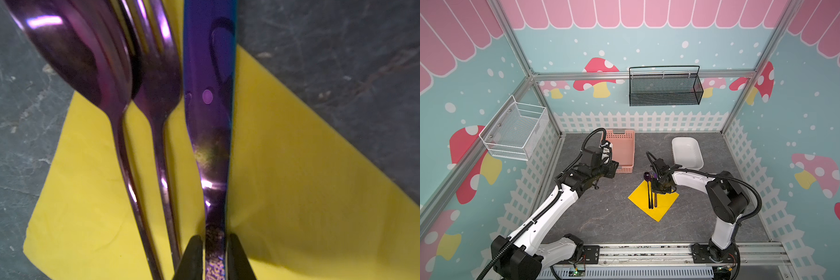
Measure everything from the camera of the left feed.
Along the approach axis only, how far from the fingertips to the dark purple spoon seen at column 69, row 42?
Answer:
about 0.011 meters
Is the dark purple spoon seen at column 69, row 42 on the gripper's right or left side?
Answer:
left
